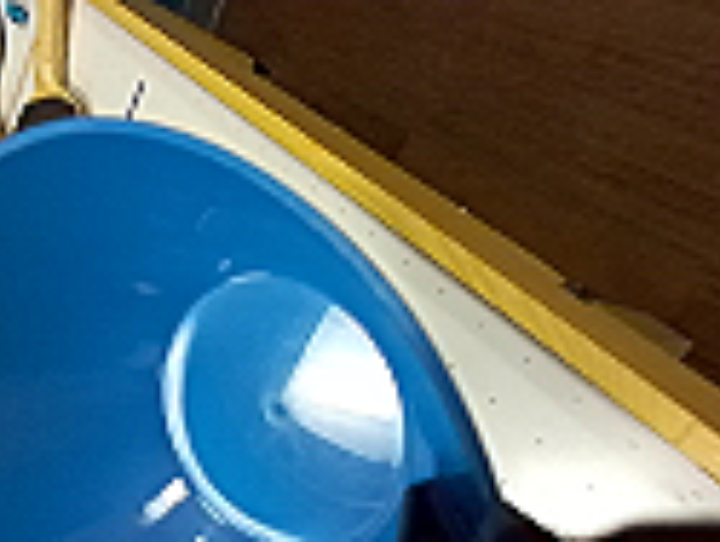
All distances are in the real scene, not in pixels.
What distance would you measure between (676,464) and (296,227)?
17.5cm

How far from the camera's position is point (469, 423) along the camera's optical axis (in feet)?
0.32

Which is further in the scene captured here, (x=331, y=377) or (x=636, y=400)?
(x=636, y=400)

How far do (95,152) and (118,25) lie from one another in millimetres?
383

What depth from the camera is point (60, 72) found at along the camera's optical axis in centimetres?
48.7

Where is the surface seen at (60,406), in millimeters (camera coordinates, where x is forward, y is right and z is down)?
(182, -104, 47)

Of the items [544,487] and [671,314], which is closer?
[544,487]

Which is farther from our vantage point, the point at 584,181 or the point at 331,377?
the point at 584,181

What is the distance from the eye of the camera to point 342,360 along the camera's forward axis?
6.40 inches

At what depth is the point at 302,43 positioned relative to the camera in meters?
1.31

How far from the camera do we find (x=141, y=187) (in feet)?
0.46

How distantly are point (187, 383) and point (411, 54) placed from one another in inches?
42.60

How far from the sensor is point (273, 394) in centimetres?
17.8

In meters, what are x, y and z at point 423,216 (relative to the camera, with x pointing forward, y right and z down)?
(0.253, 0.031, -0.027)

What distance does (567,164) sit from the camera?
0.94 m

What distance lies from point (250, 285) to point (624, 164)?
888mm

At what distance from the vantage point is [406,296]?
0.891ft

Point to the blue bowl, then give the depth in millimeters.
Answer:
(181, 360), 190 millimeters
